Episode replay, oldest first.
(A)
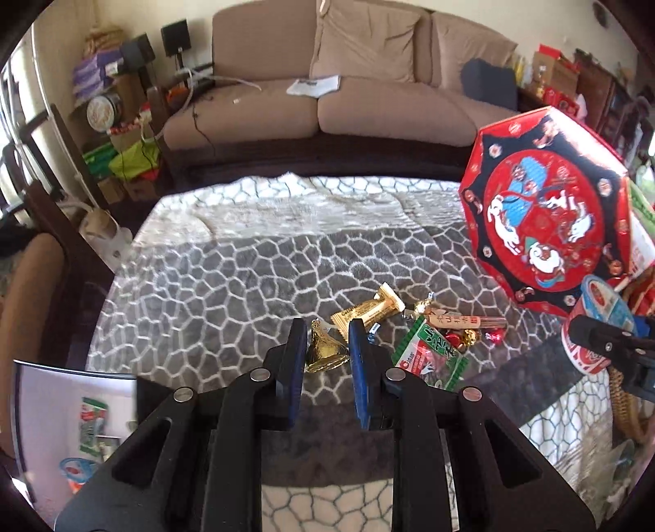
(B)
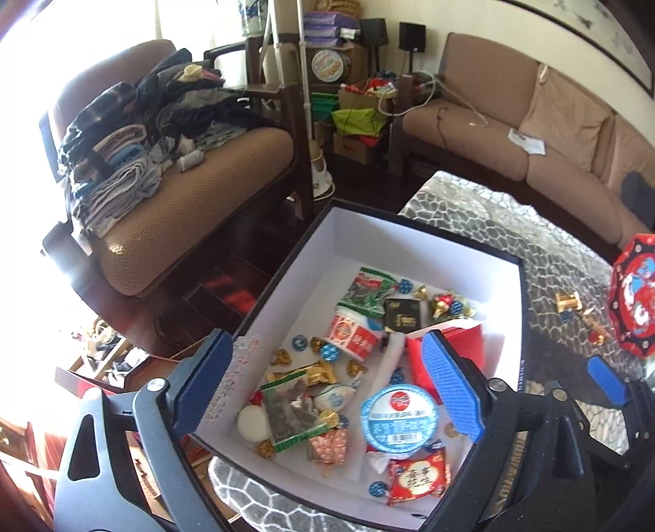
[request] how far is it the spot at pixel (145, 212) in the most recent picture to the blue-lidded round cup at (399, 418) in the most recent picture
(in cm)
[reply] 66.0
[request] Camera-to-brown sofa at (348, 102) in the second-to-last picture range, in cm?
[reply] 76.7
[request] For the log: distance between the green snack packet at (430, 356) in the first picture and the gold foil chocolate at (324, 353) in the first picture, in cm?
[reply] 18.3
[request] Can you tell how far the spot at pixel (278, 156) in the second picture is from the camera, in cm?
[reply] 75.6
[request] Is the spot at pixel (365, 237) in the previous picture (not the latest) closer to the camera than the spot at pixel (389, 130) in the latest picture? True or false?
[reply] True
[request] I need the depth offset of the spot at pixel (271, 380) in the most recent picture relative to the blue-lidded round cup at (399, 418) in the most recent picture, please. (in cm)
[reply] 8.0
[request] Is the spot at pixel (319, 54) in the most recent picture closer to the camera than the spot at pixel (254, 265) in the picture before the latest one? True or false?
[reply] False
